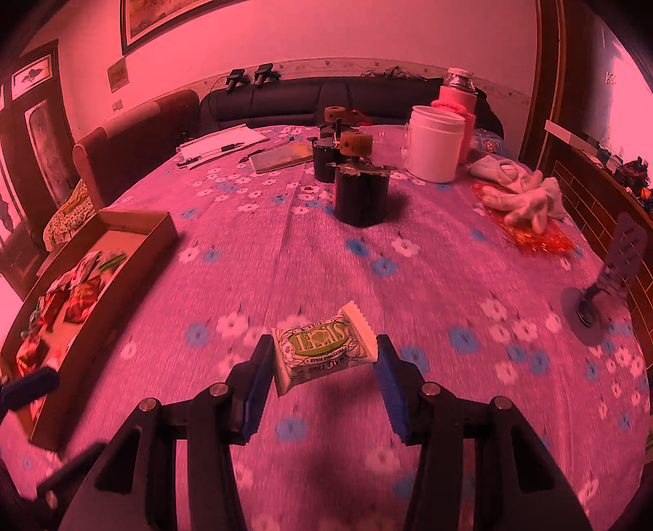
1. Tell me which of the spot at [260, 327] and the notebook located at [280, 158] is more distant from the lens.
notebook located at [280, 158]
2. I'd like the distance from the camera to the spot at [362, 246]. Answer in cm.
23.5
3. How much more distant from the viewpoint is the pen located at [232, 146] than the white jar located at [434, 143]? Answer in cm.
17.8
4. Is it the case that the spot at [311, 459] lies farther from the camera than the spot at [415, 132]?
no
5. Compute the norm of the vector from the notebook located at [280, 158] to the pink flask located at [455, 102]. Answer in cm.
32.1
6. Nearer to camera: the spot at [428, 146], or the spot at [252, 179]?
spot at [428, 146]
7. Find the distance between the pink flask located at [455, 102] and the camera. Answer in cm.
30.4
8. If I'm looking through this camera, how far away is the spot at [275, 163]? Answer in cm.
37.6
